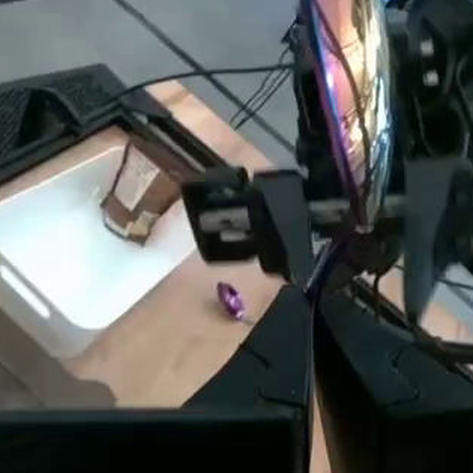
**width of the brown packet at (155, 171), in millimetres? Roughly is fine.**
65mm

**how far apart the brown packet at (155, 171) and the white bin at (68, 274)
Measure in millimetres. Roughly is fine.**
135mm

**So how far away from us is the brown packet at (155, 171) in this picture, in millimetres? Roughly is fine.**
490mm

**How far from the camera would you say the white bin at (68, 274) is, in millimetres? Roughly is fine.**
489mm

